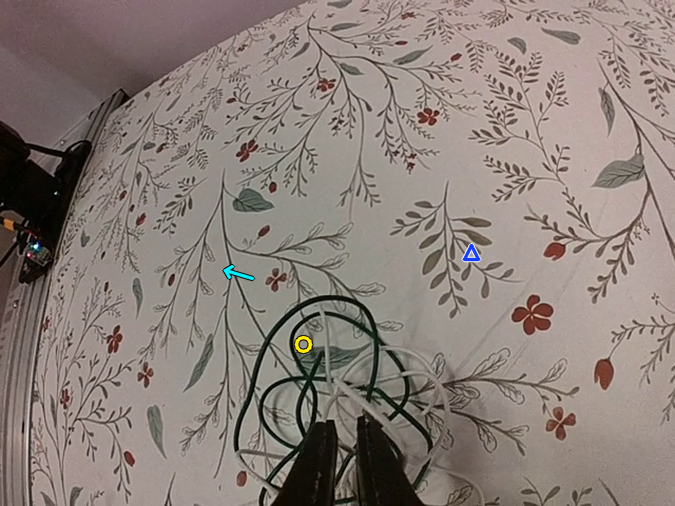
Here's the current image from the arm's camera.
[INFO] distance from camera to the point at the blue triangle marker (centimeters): 15
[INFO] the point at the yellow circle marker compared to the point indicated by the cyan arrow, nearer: point at the yellow circle marker
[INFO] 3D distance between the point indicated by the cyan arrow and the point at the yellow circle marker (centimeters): 7
